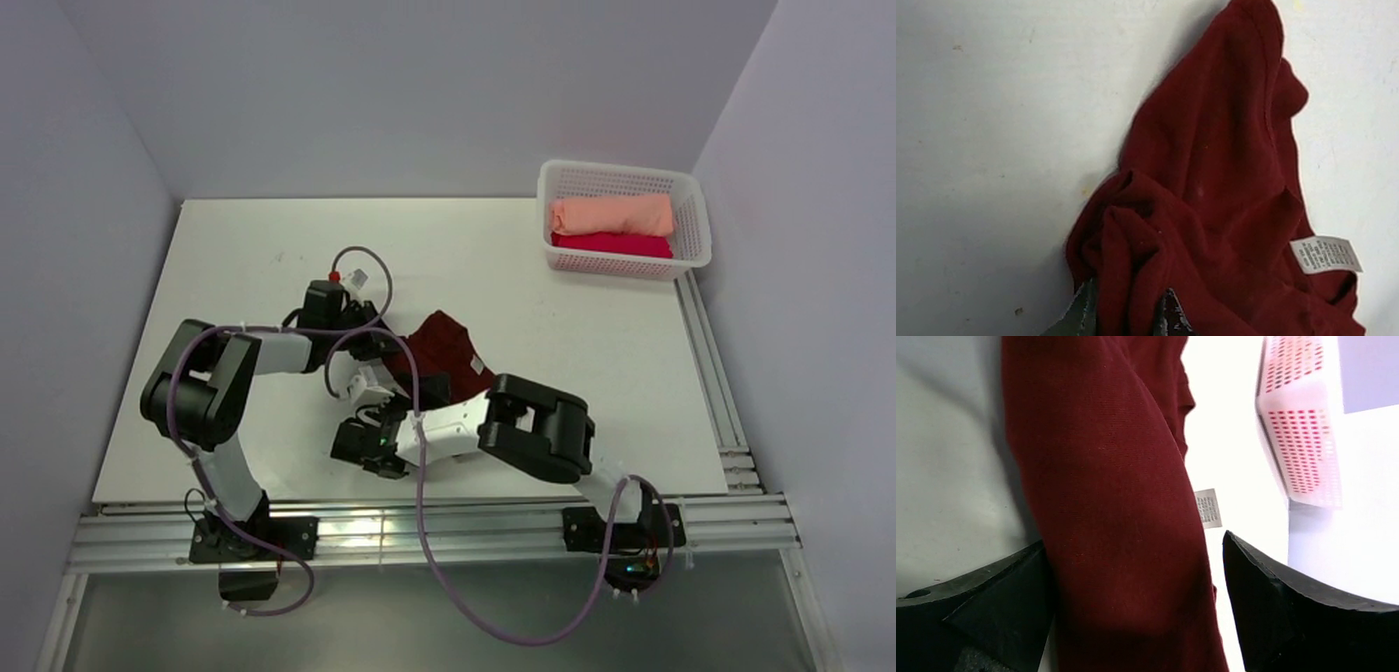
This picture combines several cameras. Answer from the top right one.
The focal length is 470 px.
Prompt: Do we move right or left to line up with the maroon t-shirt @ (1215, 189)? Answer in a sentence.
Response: The maroon t-shirt @ (1215, 189) is positioned to the gripper's right.

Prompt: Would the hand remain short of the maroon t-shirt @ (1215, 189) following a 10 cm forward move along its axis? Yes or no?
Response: no

